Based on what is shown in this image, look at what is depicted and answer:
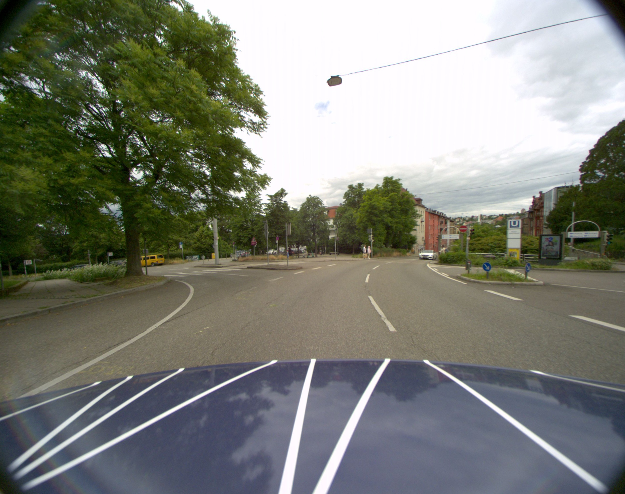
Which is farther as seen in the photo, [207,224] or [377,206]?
[207,224]

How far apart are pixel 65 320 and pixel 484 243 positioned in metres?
29.6

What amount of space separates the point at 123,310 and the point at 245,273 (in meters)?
8.66

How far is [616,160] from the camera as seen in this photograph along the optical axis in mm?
33158

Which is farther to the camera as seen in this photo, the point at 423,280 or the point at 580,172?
the point at 580,172

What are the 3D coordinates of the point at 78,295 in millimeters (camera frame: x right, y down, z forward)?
(-8572, 1654, 7984)

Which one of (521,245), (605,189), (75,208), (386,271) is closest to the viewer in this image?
(75,208)

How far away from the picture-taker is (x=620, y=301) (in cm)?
665

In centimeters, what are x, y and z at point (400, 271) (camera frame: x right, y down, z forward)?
(567, 148, 1440)

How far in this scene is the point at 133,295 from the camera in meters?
7.84

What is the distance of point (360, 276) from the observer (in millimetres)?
12377

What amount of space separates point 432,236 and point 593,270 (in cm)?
5940

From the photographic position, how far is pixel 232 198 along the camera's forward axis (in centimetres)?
1136

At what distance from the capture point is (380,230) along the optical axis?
2987 centimetres

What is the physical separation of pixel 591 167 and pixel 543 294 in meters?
41.7

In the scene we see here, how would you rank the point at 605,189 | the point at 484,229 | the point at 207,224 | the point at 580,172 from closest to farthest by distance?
the point at 484,229 < the point at 605,189 < the point at 580,172 < the point at 207,224

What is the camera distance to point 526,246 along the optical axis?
20559 mm

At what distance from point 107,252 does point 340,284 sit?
182ft

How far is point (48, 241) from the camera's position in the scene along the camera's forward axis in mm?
54616

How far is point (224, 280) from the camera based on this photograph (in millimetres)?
11516

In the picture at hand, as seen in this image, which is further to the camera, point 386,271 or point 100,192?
point 386,271

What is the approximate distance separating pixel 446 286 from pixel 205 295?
9.60 m

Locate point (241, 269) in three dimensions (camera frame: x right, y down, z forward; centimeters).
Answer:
(-595, 162, 1811)
